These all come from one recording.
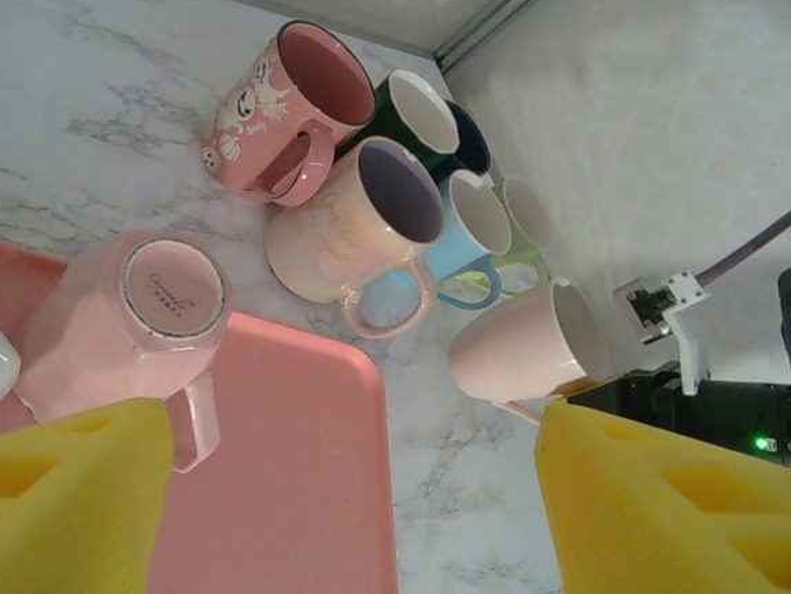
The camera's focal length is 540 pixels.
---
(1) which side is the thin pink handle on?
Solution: Left.
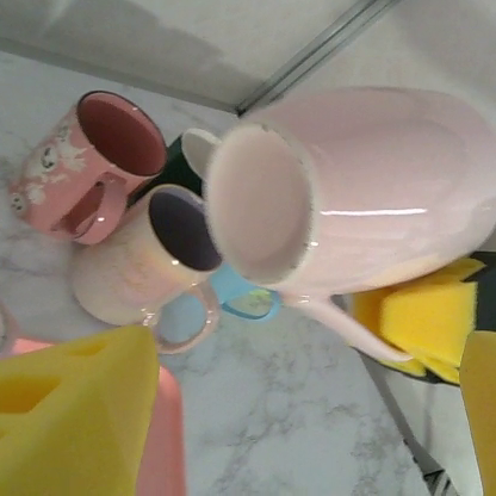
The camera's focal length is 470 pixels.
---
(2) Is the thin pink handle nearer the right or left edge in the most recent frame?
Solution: Right.
